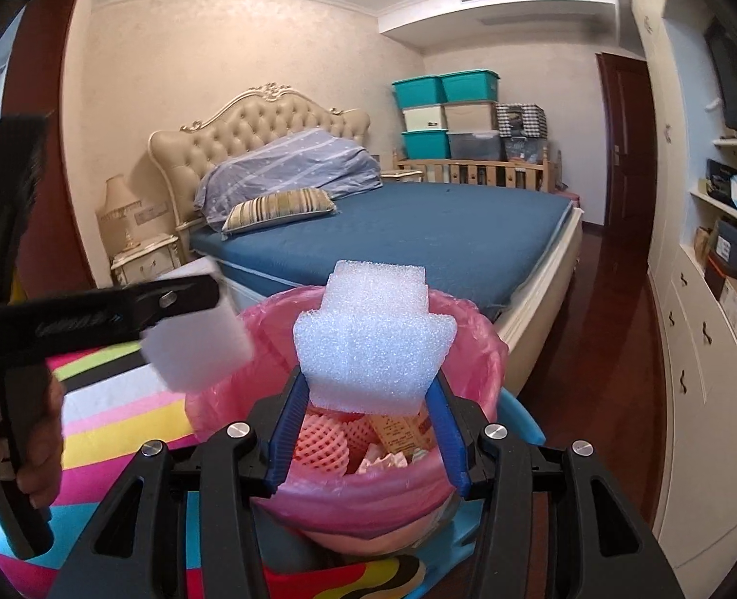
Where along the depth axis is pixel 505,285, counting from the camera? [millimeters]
Depth: 643mm.
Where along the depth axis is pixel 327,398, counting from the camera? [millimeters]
Depth: 124mm.
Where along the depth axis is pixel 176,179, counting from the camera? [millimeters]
Depth: 1603mm.
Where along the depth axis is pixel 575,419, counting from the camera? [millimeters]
Depth: 883mm.
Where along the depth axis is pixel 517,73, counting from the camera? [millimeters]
Depth: 2431mm.
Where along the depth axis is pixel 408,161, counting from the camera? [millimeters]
Depth: 3164mm.
